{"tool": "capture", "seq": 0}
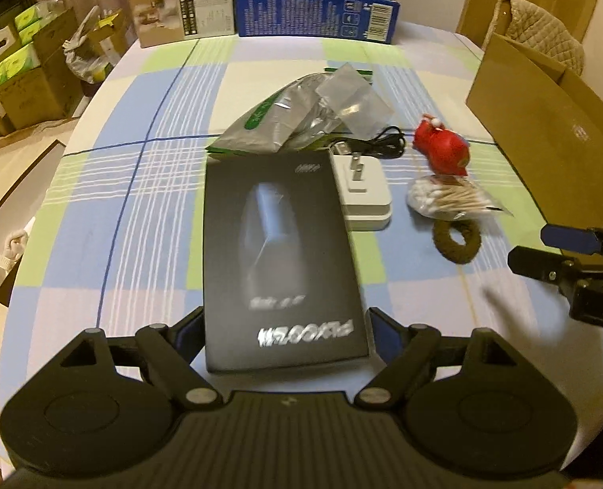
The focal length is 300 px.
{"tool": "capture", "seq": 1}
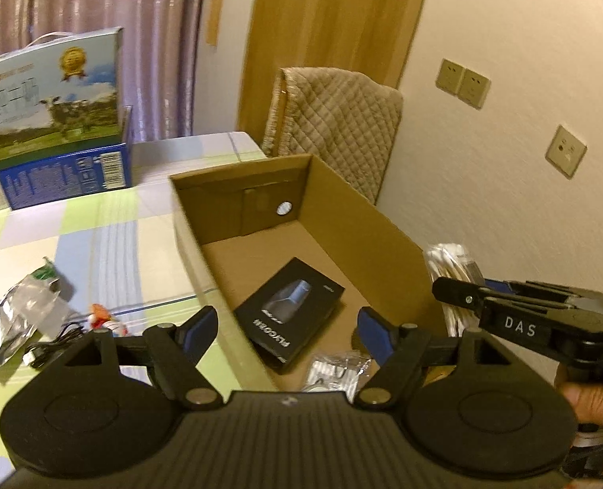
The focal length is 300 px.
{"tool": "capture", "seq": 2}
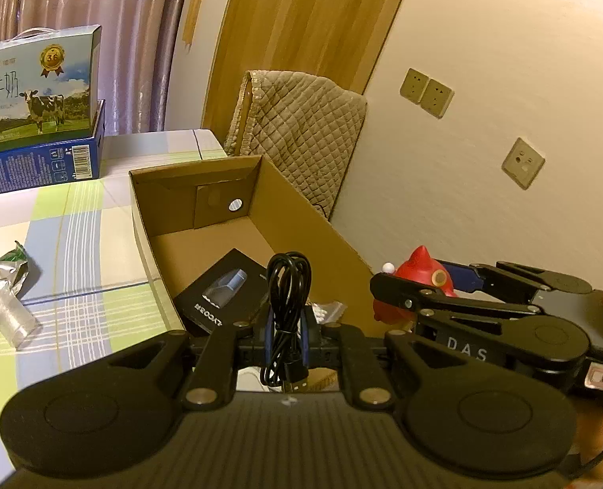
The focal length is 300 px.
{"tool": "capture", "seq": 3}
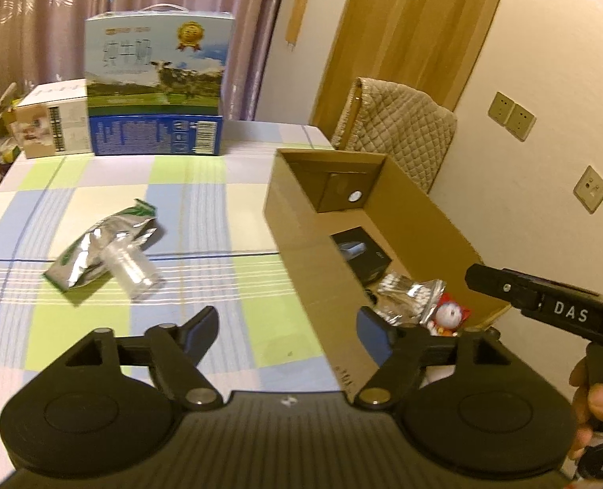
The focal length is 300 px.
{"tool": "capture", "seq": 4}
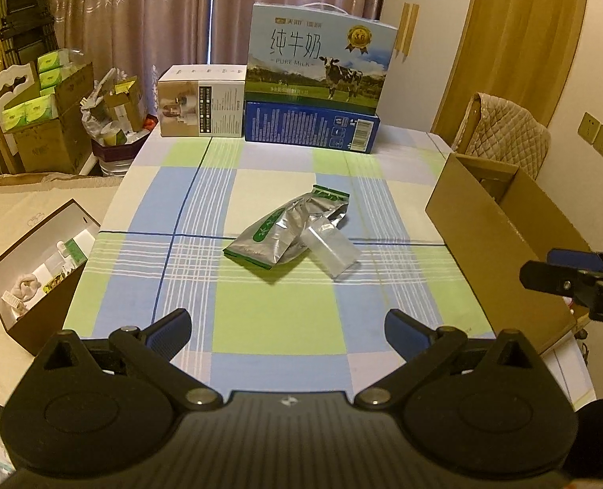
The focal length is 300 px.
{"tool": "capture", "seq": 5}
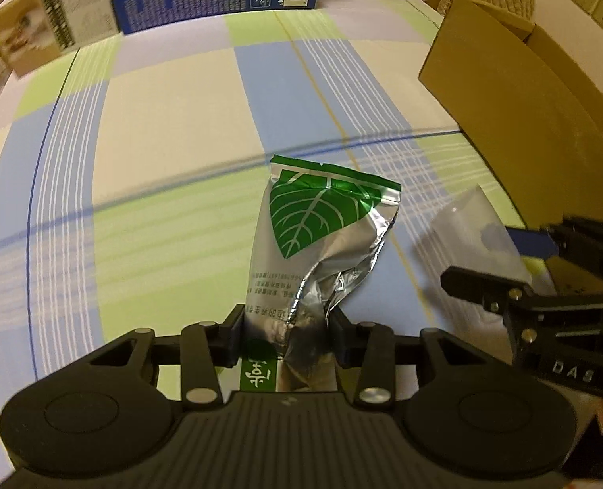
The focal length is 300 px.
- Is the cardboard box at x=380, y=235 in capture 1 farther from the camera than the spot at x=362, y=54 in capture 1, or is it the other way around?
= spot at x=362, y=54 in capture 1
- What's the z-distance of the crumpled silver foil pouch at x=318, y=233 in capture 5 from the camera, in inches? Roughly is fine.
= 5
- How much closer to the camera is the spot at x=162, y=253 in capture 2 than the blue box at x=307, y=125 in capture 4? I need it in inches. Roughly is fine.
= 6
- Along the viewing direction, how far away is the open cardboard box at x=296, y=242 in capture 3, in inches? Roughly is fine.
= 15
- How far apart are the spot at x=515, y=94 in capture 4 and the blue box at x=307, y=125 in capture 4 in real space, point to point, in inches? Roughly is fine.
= 29
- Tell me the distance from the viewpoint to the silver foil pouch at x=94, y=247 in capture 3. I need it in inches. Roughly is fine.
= 13
